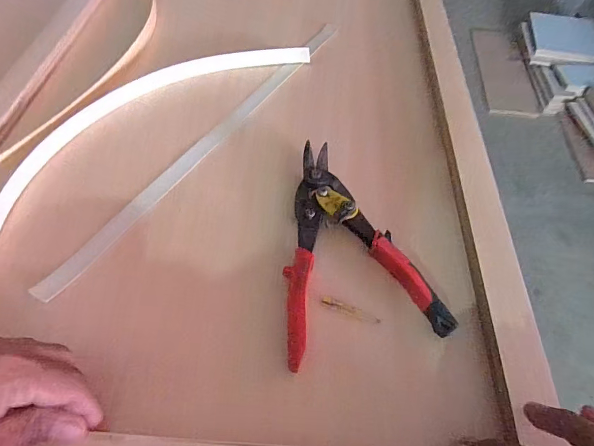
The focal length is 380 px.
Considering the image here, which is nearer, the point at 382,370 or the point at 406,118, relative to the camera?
the point at 382,370

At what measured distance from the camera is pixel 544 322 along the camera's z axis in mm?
2131

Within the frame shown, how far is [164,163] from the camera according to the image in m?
0.440

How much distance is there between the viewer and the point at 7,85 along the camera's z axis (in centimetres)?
48.3

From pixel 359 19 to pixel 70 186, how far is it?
51.6 centimetres

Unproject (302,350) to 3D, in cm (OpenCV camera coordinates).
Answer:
(0.4, 10.3, 31.2)

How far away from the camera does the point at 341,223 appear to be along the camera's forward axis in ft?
1.210

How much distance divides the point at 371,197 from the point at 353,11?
0.419 m

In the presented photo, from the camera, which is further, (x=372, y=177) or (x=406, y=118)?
(x=406, y=118)

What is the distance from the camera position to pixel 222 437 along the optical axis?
0.931 ft

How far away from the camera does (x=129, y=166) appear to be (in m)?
0.430

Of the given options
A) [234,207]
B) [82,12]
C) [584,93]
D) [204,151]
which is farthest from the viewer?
[584,93]

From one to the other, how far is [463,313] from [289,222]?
0.182m

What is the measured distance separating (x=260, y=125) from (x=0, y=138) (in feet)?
0.990

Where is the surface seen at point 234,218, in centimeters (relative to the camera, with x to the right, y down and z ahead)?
(-6.4, -0.4, 39.6)

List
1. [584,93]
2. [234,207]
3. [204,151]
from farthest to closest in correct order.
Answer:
[584,93] → [204,151] → [234,207]

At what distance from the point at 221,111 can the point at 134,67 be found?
15.3 centimetres

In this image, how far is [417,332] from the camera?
13.07 inches

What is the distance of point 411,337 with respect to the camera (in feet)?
1.080

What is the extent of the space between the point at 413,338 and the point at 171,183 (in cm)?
28.9

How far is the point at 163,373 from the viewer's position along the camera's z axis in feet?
1.021

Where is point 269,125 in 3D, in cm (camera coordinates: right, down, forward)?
(-3.4, -12.1, 47.6)

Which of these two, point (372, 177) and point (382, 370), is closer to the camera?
point (382, 370)
